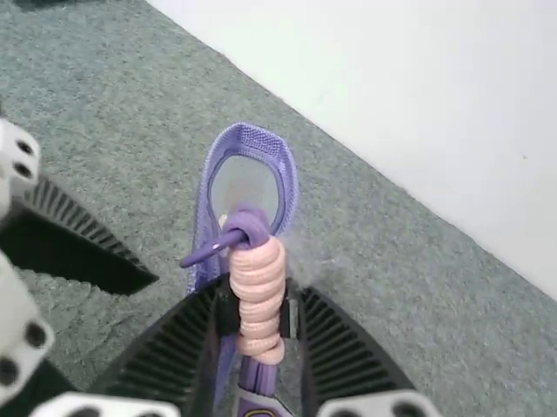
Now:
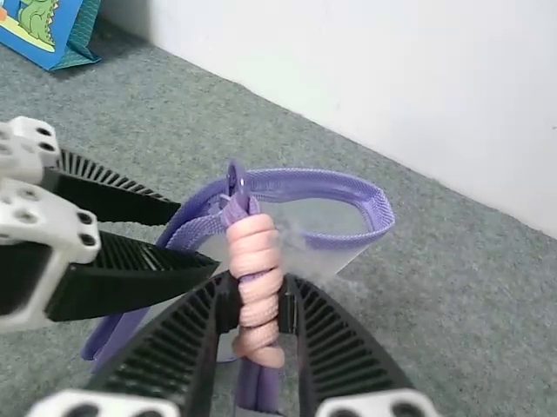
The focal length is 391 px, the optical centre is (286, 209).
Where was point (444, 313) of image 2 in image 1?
[393, 320]
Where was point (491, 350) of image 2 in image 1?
[431, 362]
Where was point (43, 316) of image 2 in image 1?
out of view
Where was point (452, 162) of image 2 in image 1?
[422, 174]
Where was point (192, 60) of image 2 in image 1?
[176, 19]
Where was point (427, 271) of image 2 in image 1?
[383, 277]
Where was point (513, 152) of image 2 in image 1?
[482, 174]
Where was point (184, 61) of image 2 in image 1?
[167, 18]
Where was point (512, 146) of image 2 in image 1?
[482, 168]
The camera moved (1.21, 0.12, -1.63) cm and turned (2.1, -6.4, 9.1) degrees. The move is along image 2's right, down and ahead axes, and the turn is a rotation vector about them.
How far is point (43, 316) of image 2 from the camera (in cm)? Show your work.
In image 1: out of view, so can't triangulate
Depth by eye: about 12.5 cm
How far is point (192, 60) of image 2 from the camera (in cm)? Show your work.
In image 1: (176, 19)
Lens distortion: small
With the camera's turn undone = (176, 19) rotated by (-2.1, 6.4, -9.1) degrees = (197, 57)
Disparity in x = 197 - 192 = 5 px, too small to triangulate
Depth by eye: about 62.9 cm
